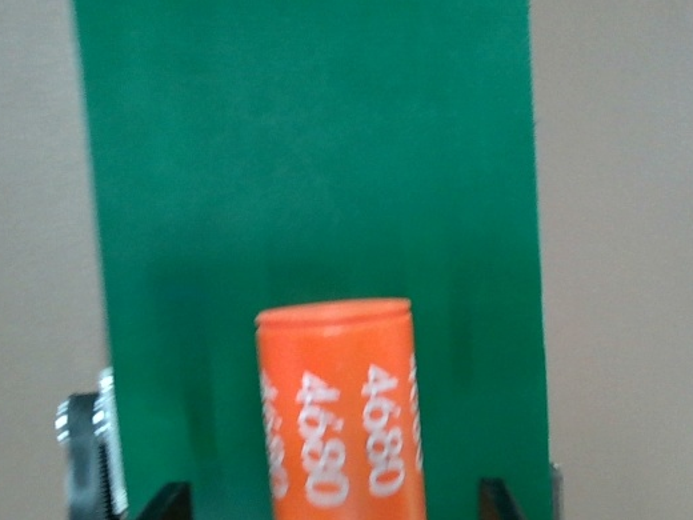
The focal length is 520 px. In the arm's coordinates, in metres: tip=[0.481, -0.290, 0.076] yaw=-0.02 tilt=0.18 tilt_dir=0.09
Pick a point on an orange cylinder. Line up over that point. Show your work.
Orange cylinder: pixel (337, 370)
Where the gripper would land: (338, 494)
Gap right in the picture ~ -0.003 m
Gap up in the picture ~ 0.046 m
Picture right, in the arm's axes = (cos(yaw), sin(yaw)) = (cos(-0.02), sin(-0.02)) = (1.000, -0.020)
Picture up, in the arm's axes = (-sin(yaw), cos(yaw)) = (0.020, 1.000)
Move = gap right * picture right + gap up * picture up = -0.003 * (1.000, -0.020) + 0.046 * (0.020, 1.000) = (-0.002, 0.046) m
Goal = tip + move = (0.481, -0.290) + (-0.002, 0.046) = (0.479, -0.244) m
Length of the move = sqrt((-0.002)**2 + 0.046**2) = 0.046 m
Lined up already (within 0.02 m)? 0.046 >= 0.02, so no
